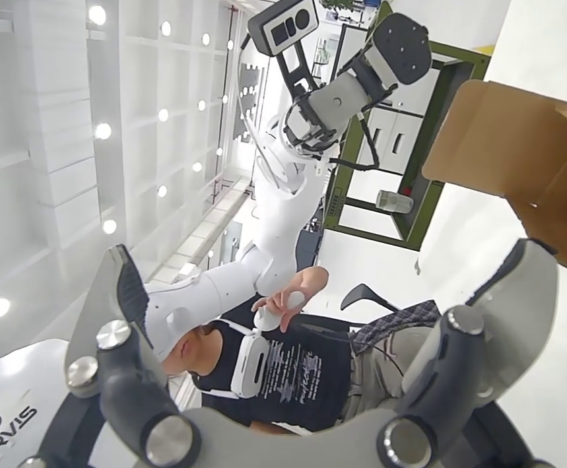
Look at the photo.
Give me the depth of pixel x=194, y=118. [meters] Number only.

6.19

I'd like the distance from the camera to pixel x=460, y=15. [meters] Number only.

2.08

How much further from the camera does pixel x=174, y=193 appear to be than pixel x=473, y=396 in meters? Number only.

6.14

Order pixel x=61, y=115 and pixel x=98, y=212 by distance to the camera: which is closest?

pixel x=61, y=115

So how far away from us is pixel x=61, y=220 in this picture in meters? Number only.

4.14

